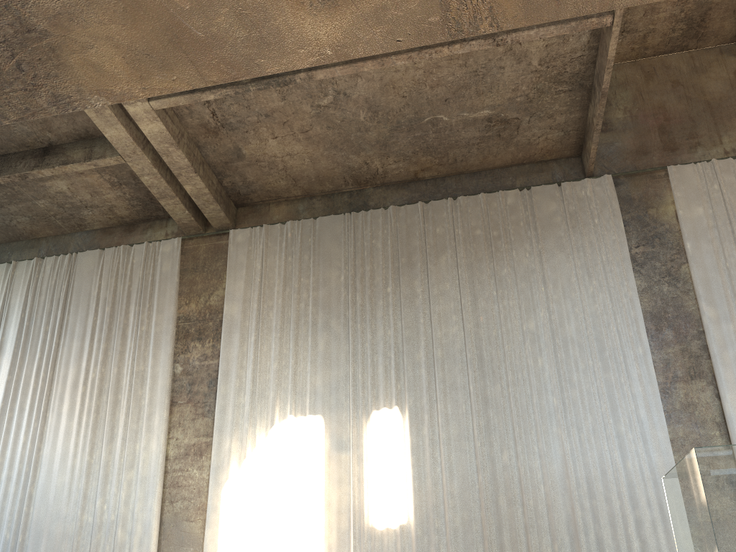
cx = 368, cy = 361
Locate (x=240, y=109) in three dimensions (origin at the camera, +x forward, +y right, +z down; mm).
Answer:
(11105, -2243, -4427)

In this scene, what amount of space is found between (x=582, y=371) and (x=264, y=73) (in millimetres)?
8366

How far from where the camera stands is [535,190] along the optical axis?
12.2 m

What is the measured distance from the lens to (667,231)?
451 inches

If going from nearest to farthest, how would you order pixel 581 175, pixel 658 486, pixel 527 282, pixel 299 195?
1. pixel 658 486
2. pixel 527 282
3. pixel 581 175
4. pixel 299 195

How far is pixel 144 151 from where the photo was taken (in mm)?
11312

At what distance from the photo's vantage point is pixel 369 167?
41.3 ft

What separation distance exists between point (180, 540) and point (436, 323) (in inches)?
234

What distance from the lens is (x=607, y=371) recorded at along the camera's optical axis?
10538 mm

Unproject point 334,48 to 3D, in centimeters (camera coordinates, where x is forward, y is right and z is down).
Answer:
(349, -18, -173)

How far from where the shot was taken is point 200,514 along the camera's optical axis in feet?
36.7

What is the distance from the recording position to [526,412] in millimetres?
10531

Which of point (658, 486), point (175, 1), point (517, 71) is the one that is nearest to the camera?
point (175, 1)

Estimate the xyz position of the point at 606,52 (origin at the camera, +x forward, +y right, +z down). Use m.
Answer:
(9.60, 3.63, -4.70)

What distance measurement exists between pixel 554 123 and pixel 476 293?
3450 mm

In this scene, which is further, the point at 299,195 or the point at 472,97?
the point at 299,195

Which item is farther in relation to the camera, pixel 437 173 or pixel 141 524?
pixel 437 173

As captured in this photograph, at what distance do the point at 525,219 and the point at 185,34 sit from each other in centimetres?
950

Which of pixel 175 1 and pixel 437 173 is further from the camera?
pixel 437 173

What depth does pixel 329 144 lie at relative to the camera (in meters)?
12.0

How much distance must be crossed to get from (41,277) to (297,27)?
40.9ft

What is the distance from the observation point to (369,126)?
11572 millimetres

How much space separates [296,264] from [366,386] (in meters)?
3.00
